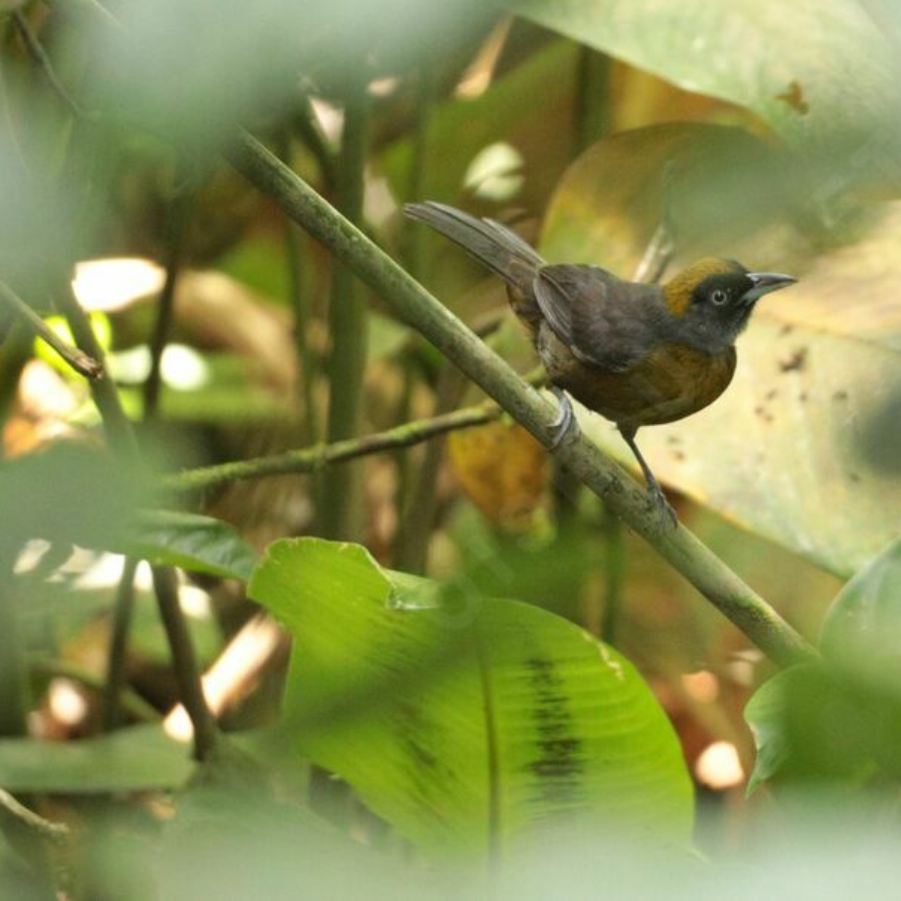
How far away does the bird at (616, 330) sit from the point where this was shot in metres? No need to be exact. Looking through the camera, the bird at (616, 330) is about 1.02 metres away.
Hey, which is nearer the camera, the brown dry leaf at (873, 338) or the green leaf at (466, 707)? Measured from the camera, the closer of the brown dry leaf at (873, 338) and the green leaf at (466, 707) is the green leaf.
Tell me the distance from the viewpoint to the plant stem at (475, 360). In metres, please. No need to be exact. Seen from the camera, the plant stem at (475, 360) lies at a depth of 0.77 metres.
